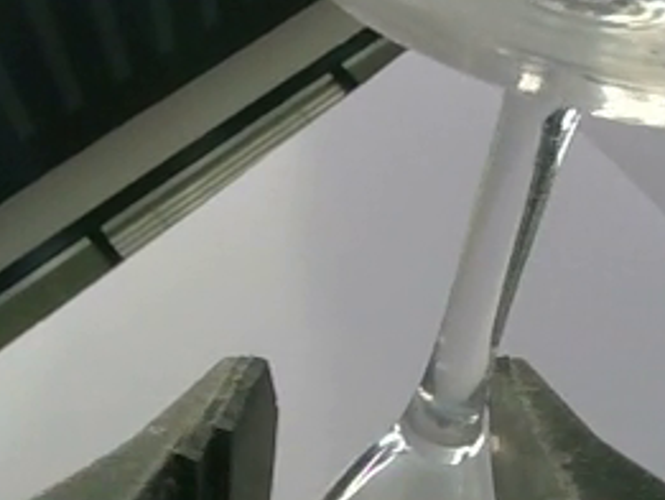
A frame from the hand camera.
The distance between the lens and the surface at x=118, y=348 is 83.6 centimetres.
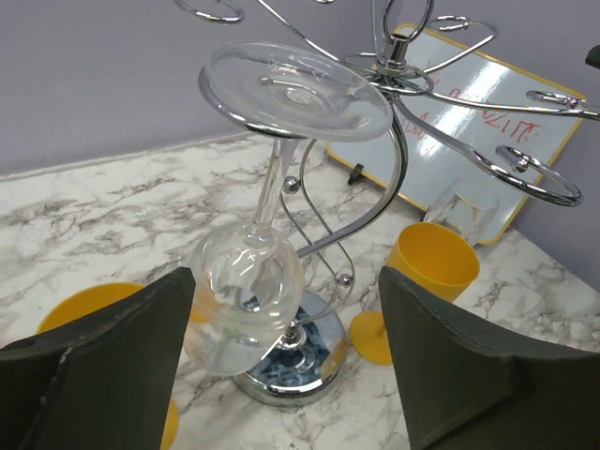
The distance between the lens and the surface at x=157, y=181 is 57.7 centimetres.
